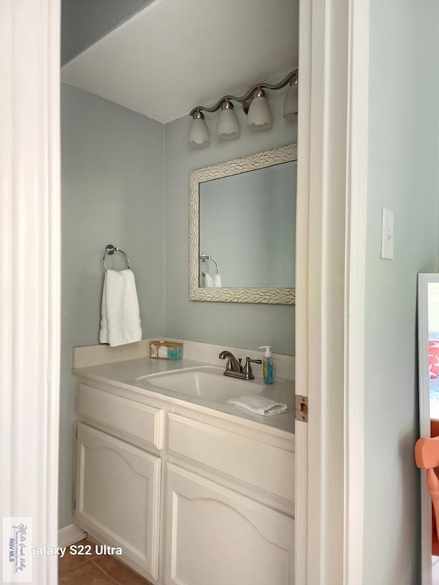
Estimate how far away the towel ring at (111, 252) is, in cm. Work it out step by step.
Opposite edges: (102, 261), (129, 261)
True size ≈ 14.3 cm
Apparent size = 129 − 102 = 27 px
Focal length ≈ 400 px
Depth = focal length × true size ÷ apparent size = 400 × 14.3 ÷ 27 = 211.9 cm
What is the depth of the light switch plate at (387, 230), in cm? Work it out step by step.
Opposite edges: (388, 209), (387, 260)
True size ≈ 12.9 cm
Apparent size = √((388 − 387)² + (260 − 209)²) = 51 px
Depth = focal length × true size ÷ apparent size = 400 × 12.9 ÷ 51 = 101.2 cm
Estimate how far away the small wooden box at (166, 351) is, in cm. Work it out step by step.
Opposite edges: (149, 349), (183, 350)
True size ≈ 18.2 cm
Apparent size = √((183 − 149)² + (350 − 349)²) = 34 px
Depth = focal length × true size ÷ apparent size = 400 × 18.2 ÷ 34 = 214.1 cm
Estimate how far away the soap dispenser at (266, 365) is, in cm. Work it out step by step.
Opposite edges: (265, 345), (270, 385)
True size ≈ 16.8 cm
Apparent size = √((270 − 265)² + (385 − 345)²) = 40 px
Depth = focal length × true size ÷ apparent size = 400 × 16.8 ÷ 40 = 168.0 cm
